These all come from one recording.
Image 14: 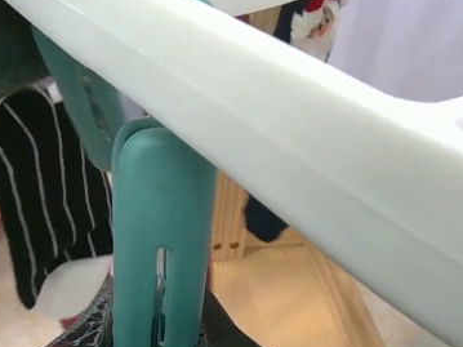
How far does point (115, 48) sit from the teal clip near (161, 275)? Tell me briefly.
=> That's roughly 0.040 meters.
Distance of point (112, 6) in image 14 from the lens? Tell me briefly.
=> Close to 0.095 meters.
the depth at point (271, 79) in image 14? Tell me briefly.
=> The depth is 0.077 meters.
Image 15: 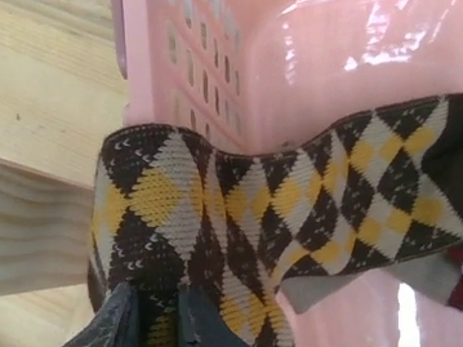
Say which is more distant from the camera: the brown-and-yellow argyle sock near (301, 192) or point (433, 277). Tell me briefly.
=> It's point (433, 277).
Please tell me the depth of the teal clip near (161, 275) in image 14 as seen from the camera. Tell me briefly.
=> Around 0.095 meters.
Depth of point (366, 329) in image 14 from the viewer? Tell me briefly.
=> 0.586 meters or so.
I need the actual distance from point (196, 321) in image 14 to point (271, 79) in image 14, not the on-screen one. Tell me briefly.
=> Somewhere around 0.047 meters.
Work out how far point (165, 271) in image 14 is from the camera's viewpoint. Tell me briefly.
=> About 0.095 meters.
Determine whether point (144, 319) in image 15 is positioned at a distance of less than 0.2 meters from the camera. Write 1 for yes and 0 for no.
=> 1
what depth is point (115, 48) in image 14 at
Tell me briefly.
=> Around 0.096 meters.
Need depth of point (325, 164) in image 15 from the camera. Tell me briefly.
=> It's 0.240 meters away.
